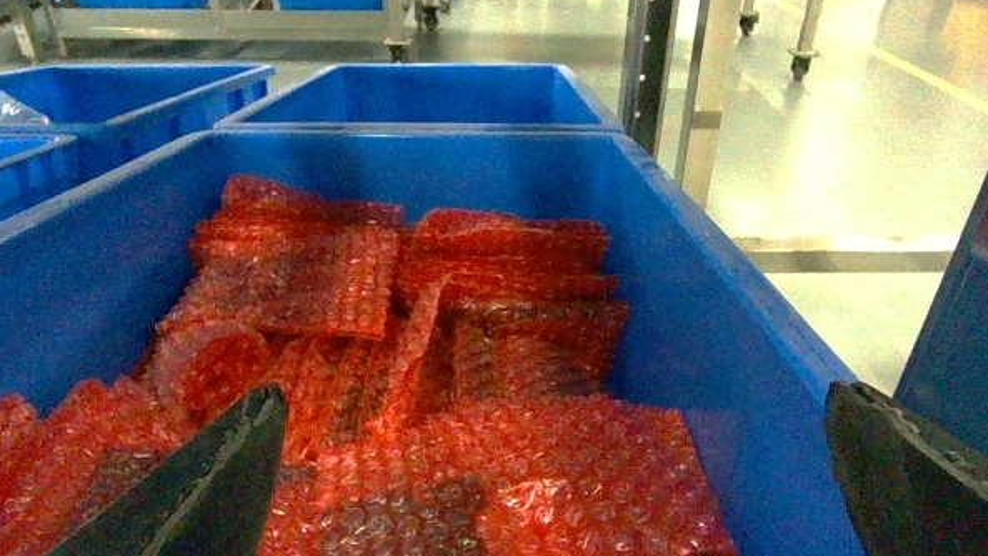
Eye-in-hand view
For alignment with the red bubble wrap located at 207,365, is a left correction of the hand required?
yes
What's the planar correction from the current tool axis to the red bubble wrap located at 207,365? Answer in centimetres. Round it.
You'd move 15 cm to the left and 14 cm down.
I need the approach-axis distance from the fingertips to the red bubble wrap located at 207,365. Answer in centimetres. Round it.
Roughly 19 cm ahead of the tips.
